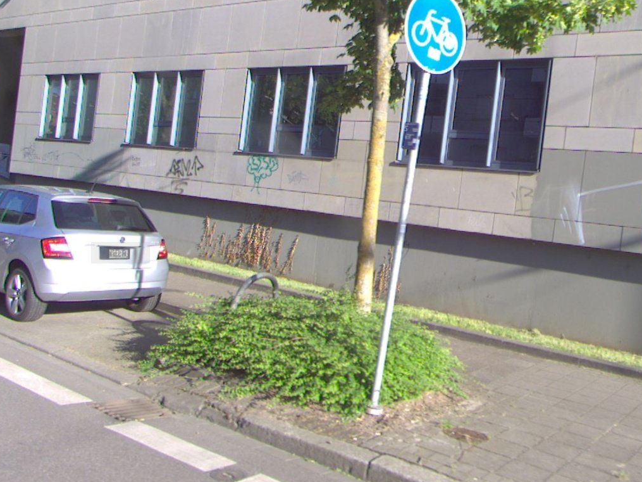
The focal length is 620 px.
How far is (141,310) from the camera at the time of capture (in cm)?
865

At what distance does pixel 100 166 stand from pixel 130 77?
86.4 inches

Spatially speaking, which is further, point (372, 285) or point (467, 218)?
point (467, 218)

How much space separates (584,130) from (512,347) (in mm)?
3180

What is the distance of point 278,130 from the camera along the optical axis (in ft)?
40.7

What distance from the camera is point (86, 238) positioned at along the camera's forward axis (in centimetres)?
815

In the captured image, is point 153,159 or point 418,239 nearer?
point 418,239

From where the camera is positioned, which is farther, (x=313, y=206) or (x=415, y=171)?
(x=313, y=206)

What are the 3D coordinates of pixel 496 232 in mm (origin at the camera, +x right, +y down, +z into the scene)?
(2654, -128, 9182)

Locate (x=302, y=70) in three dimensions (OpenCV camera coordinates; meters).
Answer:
(-0.33, -3.12, 12.12)

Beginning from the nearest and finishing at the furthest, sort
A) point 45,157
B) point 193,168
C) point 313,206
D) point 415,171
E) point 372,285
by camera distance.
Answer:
point 372,285
point 415,171
point 313,206
point 193,168
point 45,157

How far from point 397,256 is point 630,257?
153 inches

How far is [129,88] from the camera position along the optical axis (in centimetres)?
1556

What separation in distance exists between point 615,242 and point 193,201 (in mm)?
9088

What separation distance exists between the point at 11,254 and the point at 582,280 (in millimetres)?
7168

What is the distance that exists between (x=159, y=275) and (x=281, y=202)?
14.0 feet

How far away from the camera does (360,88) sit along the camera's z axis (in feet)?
24.5

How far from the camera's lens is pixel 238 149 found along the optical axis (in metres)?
13.0

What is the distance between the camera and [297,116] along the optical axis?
14340mm

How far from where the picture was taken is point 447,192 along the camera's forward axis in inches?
385

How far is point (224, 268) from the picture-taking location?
12.2 meters

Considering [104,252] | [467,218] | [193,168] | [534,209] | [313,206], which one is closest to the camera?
[104,252]

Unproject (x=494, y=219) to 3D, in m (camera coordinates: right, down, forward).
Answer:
(2.63, -0.31, 9.19)
